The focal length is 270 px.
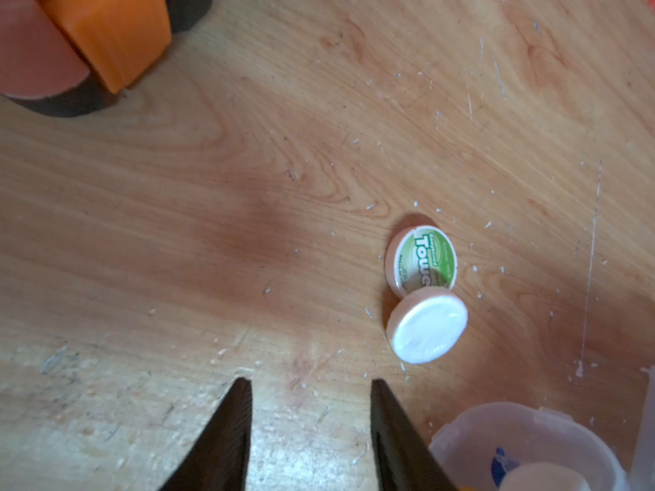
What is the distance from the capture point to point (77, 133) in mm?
106

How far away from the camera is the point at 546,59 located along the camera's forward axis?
228 mm

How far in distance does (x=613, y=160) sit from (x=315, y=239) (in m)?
0.304

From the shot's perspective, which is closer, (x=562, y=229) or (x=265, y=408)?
(x=265, y=408)

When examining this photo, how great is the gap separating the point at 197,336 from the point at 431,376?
14.1 centimetres

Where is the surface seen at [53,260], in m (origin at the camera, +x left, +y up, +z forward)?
(0.109, -0.006, 0.104)

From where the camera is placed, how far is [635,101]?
283 mm

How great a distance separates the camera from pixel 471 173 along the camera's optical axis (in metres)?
0.194

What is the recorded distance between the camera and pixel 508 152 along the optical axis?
0.208 m

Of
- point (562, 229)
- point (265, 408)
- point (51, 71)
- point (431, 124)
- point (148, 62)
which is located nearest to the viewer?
point (51, 71)

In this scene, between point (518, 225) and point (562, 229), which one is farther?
point (562, 229)

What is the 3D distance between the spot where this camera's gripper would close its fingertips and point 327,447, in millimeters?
75

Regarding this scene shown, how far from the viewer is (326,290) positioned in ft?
0.493

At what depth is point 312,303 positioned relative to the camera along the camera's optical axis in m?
0.147

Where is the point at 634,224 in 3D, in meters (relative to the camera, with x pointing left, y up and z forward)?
(-0.295, 0.020, 0.277)

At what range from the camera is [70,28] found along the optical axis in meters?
0.070

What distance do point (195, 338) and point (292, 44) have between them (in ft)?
0.482

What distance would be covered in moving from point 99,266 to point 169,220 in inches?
1.25

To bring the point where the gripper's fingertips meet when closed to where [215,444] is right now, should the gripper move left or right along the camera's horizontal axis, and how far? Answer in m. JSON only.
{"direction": "left", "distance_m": 0.023}

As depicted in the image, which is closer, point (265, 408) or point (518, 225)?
point (265, 408)

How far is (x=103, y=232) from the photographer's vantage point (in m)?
0.110

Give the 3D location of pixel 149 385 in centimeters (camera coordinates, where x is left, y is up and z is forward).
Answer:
(7.7, -5.7, 11.7)

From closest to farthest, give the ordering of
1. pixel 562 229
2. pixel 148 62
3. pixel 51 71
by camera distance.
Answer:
1. pixel 51 71
2. pixel 148 62
3. pixel 562 229

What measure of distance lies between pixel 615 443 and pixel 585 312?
116mm

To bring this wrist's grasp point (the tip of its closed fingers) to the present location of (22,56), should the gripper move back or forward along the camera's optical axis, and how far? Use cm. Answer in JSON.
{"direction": "back", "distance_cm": 2.9}

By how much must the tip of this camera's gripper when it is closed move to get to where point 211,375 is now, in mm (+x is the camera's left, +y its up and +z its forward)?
(50, -9, 31)

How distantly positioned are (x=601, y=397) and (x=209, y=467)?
332mm
